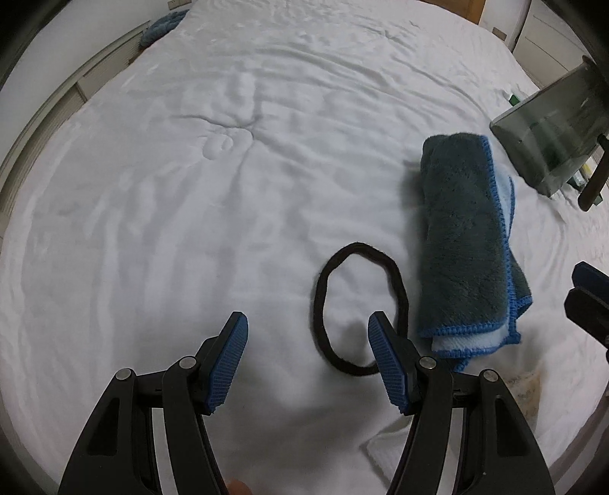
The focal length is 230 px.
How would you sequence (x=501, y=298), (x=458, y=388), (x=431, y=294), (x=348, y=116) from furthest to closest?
(x=348, y=116), (x=431, y=294), (x=501, y=298), (x=458, y=388)

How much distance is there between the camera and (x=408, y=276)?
0.13 m

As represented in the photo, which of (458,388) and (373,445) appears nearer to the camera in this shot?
(458,388)

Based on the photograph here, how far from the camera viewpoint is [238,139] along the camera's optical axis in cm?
16.8

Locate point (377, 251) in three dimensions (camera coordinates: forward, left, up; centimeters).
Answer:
(13.8, -4.5, 0.3)

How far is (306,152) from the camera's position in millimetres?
163

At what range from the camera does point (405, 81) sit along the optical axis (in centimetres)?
21.9

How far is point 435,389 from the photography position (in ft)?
0.19

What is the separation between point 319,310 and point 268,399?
5.7 centimetres

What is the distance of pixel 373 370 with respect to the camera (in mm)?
116

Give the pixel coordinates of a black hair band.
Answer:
(362, 246)

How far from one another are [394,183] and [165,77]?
35.3 centimetres

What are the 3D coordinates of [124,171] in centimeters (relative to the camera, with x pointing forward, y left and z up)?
(15.7, 16.2, 7.8)

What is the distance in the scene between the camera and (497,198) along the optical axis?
9.8 cm

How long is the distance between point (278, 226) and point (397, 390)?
0.359ft

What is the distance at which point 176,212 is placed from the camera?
0.14 meters

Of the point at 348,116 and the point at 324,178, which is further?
the point at 348,116

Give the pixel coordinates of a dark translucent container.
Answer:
(552,126)

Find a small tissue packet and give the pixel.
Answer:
(527,392)

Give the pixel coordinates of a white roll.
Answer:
[385,453]

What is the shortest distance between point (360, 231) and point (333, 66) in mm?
237
